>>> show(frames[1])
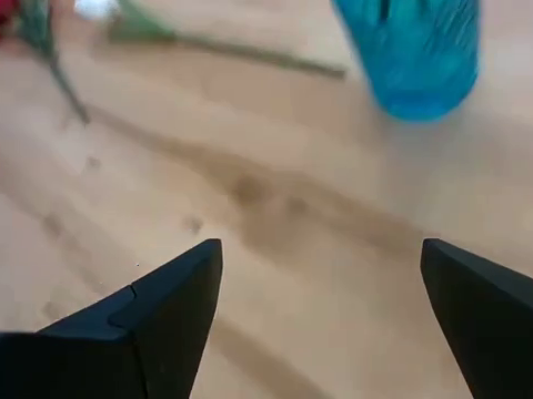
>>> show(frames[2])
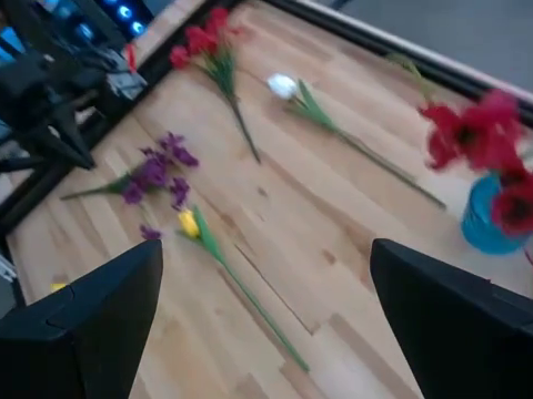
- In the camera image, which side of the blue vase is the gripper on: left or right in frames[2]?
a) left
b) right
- a)
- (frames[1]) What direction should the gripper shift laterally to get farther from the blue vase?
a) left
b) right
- a)
